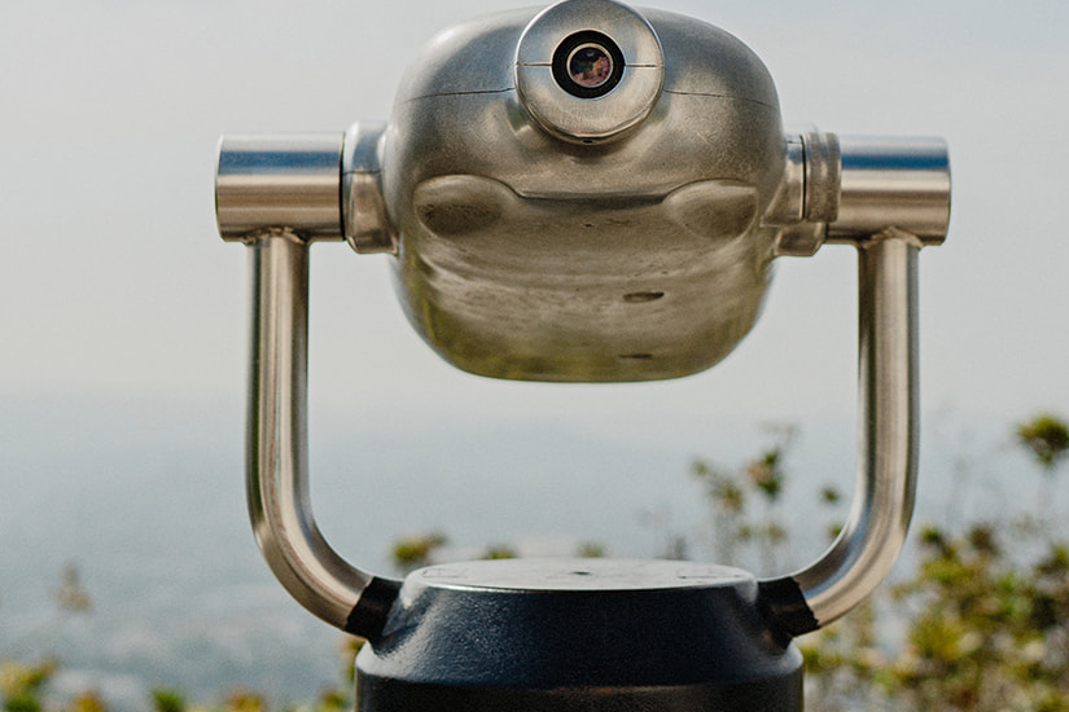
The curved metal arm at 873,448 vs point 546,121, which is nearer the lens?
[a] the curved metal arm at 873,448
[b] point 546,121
b
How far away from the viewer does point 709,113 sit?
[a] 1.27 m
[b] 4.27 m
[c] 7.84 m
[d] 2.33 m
a
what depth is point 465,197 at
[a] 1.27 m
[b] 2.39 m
a
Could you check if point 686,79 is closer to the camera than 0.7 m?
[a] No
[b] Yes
a
